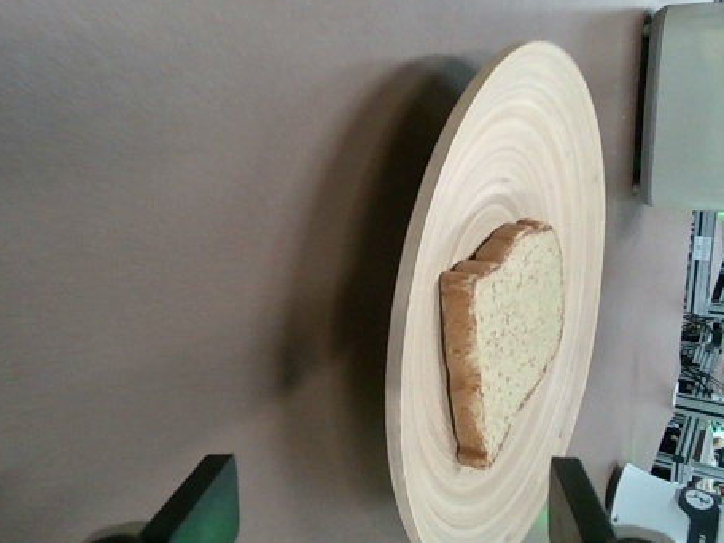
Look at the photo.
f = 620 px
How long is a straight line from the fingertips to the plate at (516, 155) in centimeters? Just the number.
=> 23.8
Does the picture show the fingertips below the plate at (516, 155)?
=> yes
